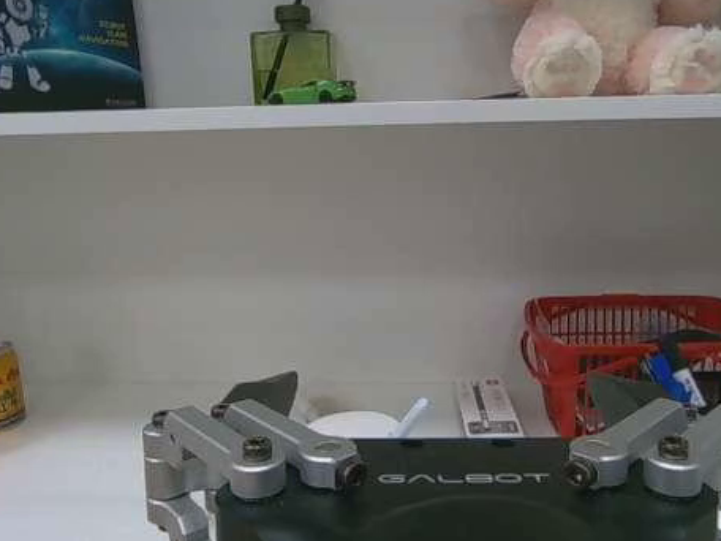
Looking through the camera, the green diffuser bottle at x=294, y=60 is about 27.4 inches away.
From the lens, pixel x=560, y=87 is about 20.2 inches away.
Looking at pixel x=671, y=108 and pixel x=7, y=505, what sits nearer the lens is pixel x=671, y=108.
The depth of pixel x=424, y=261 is 30.2 inches.
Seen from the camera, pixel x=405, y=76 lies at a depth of 28.4 inches.
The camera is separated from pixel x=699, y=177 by 27.7 inches.
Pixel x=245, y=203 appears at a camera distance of 30.8 inches.
